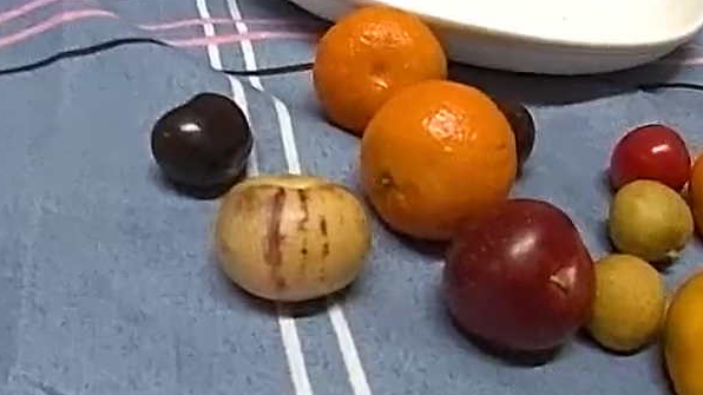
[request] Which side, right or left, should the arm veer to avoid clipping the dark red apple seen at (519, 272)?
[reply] left
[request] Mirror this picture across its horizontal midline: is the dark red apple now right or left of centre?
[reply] right
